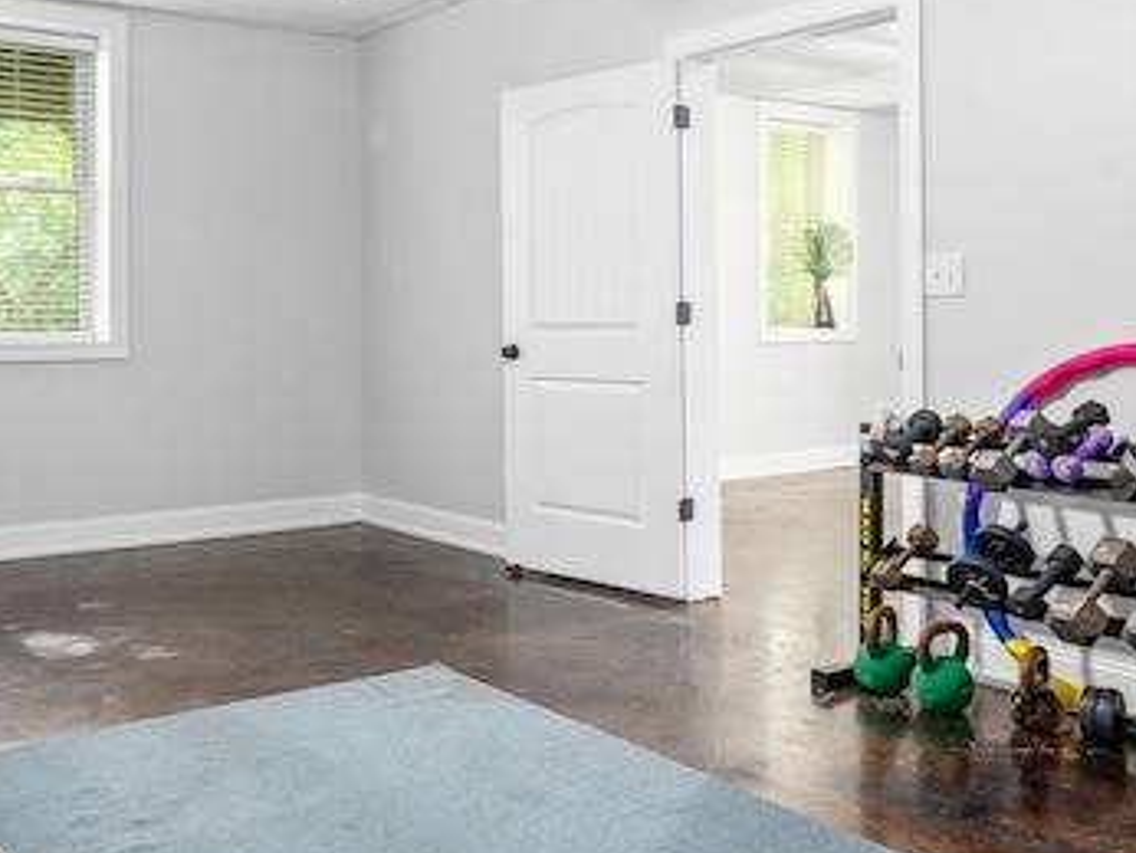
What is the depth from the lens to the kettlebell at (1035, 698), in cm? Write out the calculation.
Edge pixels: (1041, 646), (1034, 738)
Actual span across the line of sight ≈ 23.6 cm
Span in the image = √((1041 − 1034)² + (738 − 646)²) = 92 px
Focal length ≈ 1280 px
Distance = focal length × actual span ÷ span in the image = 1280 × 23.6 ÷ 92 = 328.3 cm
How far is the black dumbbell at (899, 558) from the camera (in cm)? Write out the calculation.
Edge pixels: (872, 586), (931, 528)
Actual span across the line of sight ≈ 23.7 cm
Span in the image = √((931 − 872)² + (586 − 528)²) = 83 px
Distance = focal length × actual span ÷ span in the image = 1280 × 23.7 ÷ 83 = 365.5 cm
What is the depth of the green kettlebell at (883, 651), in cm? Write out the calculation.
Edge pixels: (893, 606), (866, 695)
Actual span across the line of sight ≈ 26.1 cm
Span in the image = √((893 − 866)² + (695 − 606)²) = 93 px
Distance = focal length × actual span ÷ span in the image = 1280 × 26.1 ÷ 93 = 359.2 cm
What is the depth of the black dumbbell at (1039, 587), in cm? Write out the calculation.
Edge pixels: (1073, 547), (1019, 617)
Actual span across the line of sight ≈ 22.4 cm
Span in the image = √((1073 − 1019)² + (617 − 547)²) = 88 px
Distance = focal length × actual span ÷ span in the image = 1280 × 22.4 ÷ 88 = 325.8 cm
